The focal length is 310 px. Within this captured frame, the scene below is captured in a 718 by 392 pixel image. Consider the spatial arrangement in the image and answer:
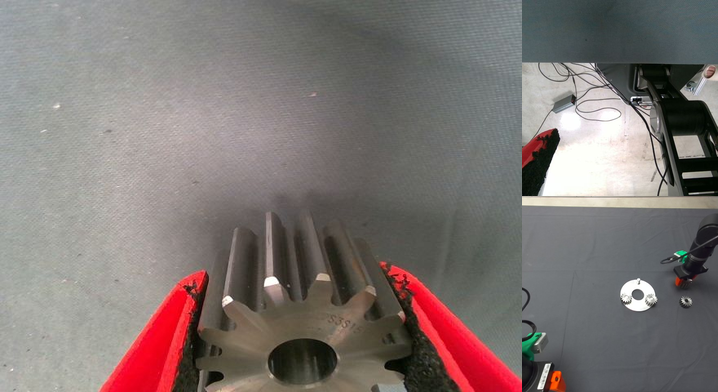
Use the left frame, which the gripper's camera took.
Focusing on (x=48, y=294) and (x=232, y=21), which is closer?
(x=232, y=21)

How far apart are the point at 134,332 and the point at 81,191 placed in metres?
0.066

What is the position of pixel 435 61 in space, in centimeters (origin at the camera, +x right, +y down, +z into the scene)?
(4.7, -3.6, 8.6)

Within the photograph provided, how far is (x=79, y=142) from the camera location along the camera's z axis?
89 mm

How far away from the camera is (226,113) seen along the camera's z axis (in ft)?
0.292

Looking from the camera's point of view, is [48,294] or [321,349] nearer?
[321,349]

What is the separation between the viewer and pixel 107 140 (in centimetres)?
9.0

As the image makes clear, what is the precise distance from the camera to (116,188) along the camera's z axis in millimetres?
97

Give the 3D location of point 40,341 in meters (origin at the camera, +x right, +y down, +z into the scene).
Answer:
(-0.093, 0.062, 0.128)

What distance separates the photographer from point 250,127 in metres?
0.092

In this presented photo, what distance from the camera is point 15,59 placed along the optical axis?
7.8 cm

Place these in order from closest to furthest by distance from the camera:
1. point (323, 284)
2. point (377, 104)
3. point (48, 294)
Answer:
point (323, 284)
point (377, 104)
point (48, 294)

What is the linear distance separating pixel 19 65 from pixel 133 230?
0.181 feet

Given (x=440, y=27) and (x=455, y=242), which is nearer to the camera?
(x=440, y=27)

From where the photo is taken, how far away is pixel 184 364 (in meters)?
0.064

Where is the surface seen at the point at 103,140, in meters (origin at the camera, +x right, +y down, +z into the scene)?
(-0.047, -0.015, 0.090)

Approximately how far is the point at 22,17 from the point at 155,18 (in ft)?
0.101

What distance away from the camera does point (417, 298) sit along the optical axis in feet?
0.234

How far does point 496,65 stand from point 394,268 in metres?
0.064

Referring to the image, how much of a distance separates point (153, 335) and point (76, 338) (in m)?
0.091

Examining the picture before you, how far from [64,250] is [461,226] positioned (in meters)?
0.142

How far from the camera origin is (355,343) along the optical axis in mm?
68

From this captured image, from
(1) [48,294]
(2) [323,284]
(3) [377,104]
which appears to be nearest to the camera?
(2) [323,284]
